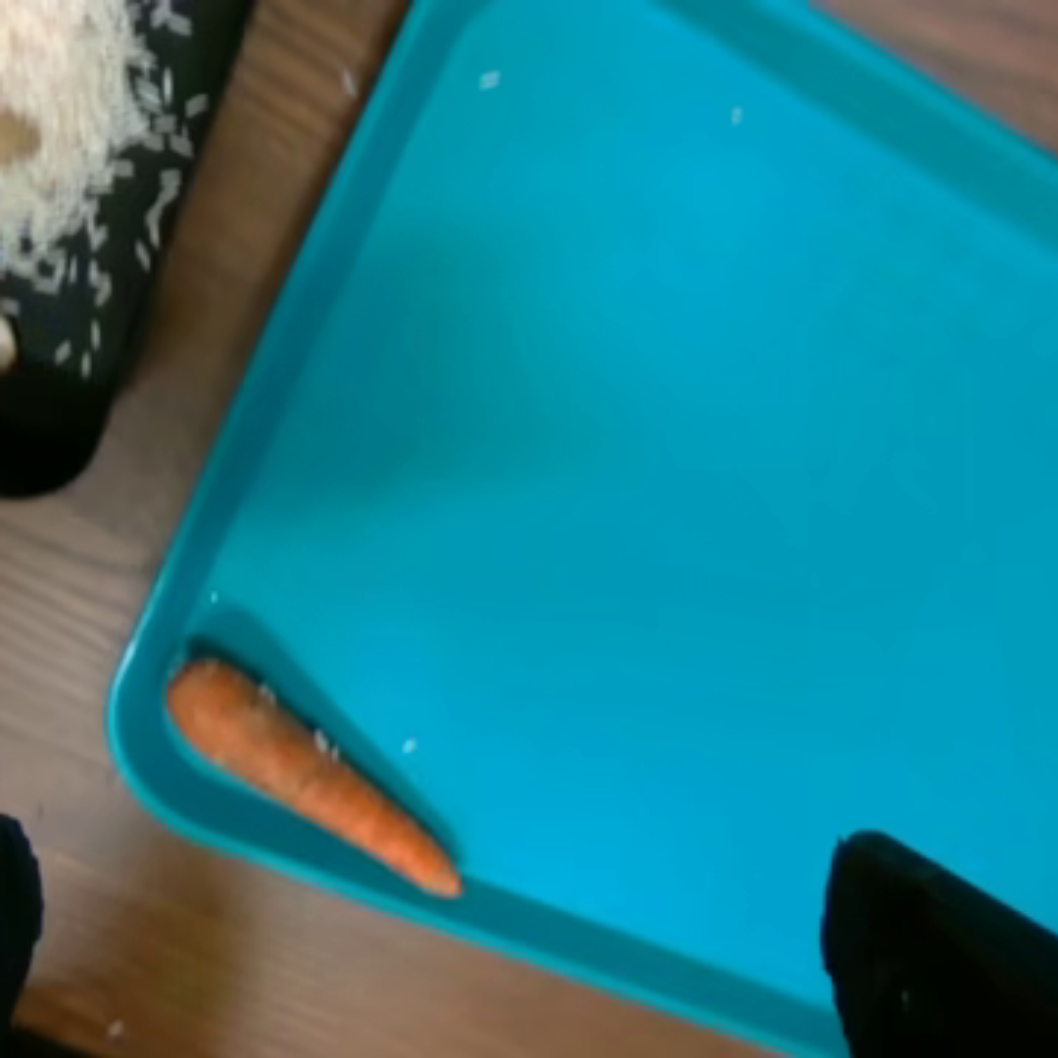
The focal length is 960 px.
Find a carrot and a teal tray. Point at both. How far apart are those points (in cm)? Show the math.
Carrot: at (245, 733), depth ≈ 29.0 cm
Teal tray: at (780, 512), depth ≈ 30.4 cm
Gap in the image plane ≈ 18.1 cm
Depth gap = 30.4 - 29.0 = 1.4 cm
Straight-line distance = √(gap in the image plane² + depth gap²) = √(18.1² + 1.4²) = 18.2 cm
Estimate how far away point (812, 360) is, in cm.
28.8
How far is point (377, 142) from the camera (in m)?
0.254
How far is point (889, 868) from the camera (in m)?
0.084
